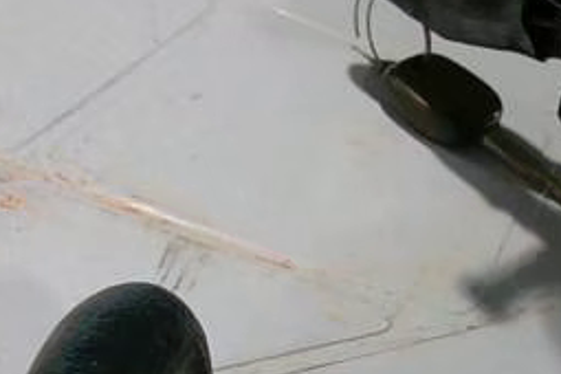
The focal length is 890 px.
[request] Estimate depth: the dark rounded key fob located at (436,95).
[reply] 25.0 centimetres
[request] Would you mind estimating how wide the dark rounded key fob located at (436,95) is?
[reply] 3.3 centimetres
